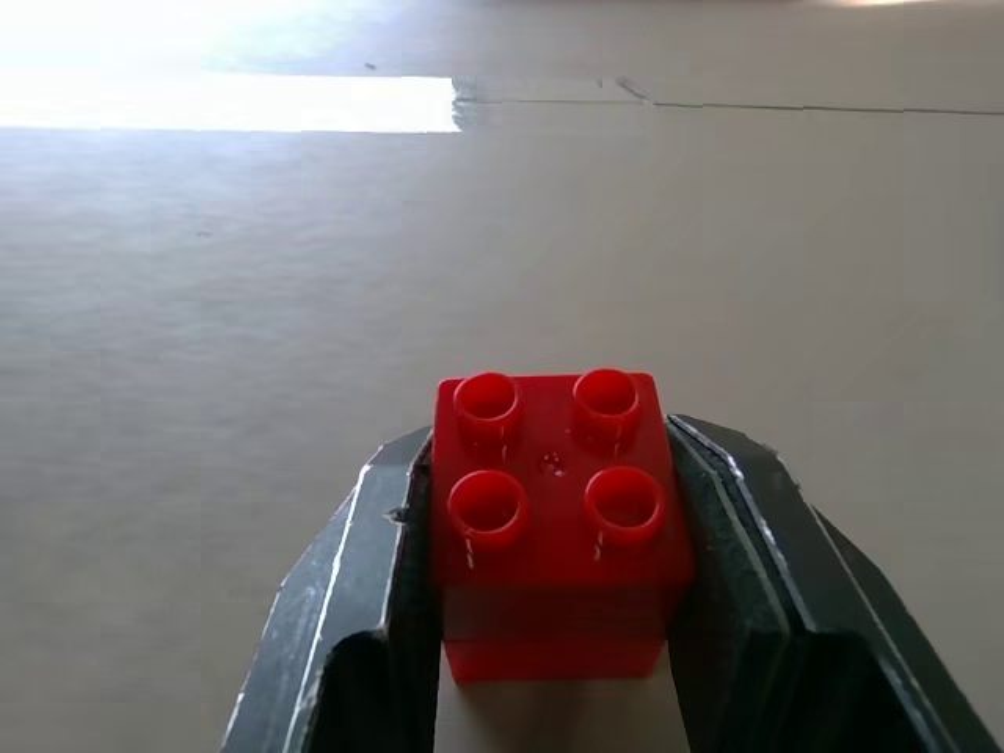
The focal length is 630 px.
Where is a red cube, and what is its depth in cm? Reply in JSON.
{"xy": [552, 510], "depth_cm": 7.5}
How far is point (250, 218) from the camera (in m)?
0.17
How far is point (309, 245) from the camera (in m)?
0.16
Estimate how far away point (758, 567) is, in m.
0.06
